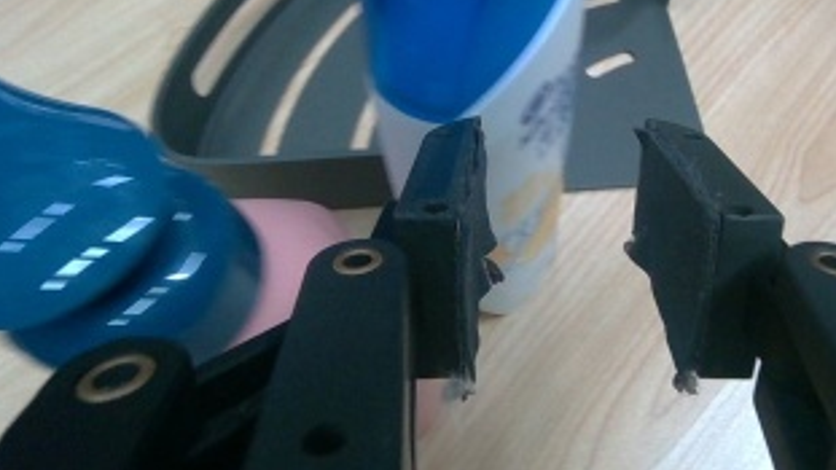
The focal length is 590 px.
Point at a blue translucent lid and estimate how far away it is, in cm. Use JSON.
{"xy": [55, 200], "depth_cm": 8.8}
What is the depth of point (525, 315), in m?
0.22
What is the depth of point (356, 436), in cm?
4.9
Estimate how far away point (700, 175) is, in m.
0.08
